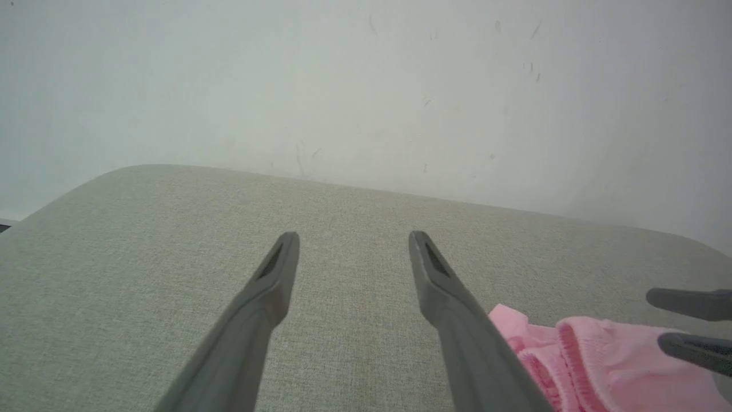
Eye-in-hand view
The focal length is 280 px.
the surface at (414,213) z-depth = 39.9 cm
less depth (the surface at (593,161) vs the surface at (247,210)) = The surface at (247,210)
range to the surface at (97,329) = 20.1 cm
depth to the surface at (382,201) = 42.0 cm
